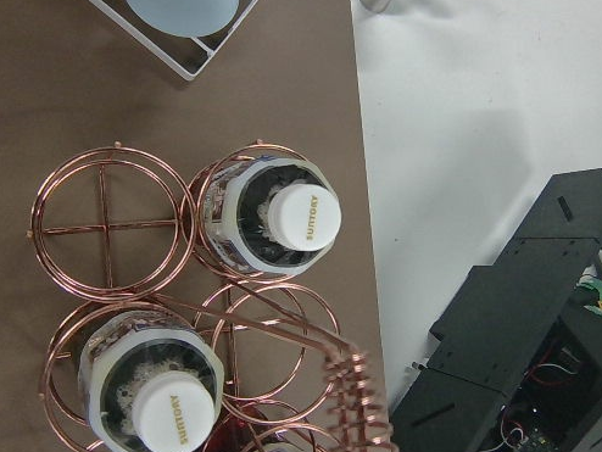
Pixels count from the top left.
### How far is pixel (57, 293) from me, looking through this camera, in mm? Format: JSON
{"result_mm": 411}

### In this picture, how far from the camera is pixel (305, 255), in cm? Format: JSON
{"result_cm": 28.9}

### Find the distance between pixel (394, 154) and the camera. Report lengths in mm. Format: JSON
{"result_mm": 634}

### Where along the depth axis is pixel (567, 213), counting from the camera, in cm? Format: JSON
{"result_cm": 61.6}

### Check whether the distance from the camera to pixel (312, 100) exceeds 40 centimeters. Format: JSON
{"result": true}

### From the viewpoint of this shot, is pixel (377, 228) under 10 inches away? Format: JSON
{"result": false}

